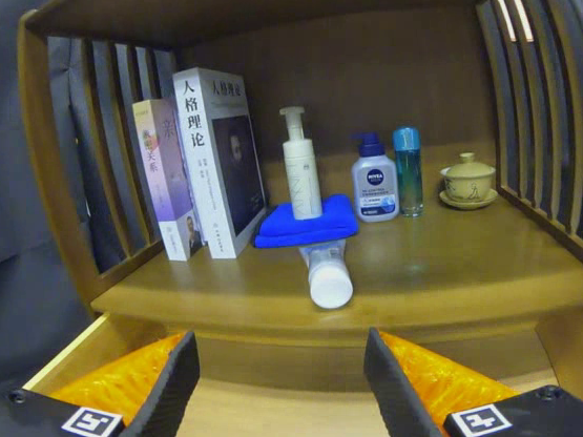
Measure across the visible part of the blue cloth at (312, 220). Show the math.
True size: about 12.6 cm
Edges: (258, 230), (352, 214)
Size in pixels = sqrt((352 - 258)^2 + (230 - 214)^2) = 95 px
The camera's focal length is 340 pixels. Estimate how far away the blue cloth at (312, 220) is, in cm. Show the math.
Depth = focal length * true size / size in pixels = 340 * 12.6 / 95 = 45.1 cm
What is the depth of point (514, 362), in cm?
27.1
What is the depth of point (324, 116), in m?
0.552
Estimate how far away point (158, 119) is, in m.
0.400
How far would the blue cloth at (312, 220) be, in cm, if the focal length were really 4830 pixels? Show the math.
Depth = focal length * true size / size in pixels = 4830 * 12.6 / 95 = 640.6 cm
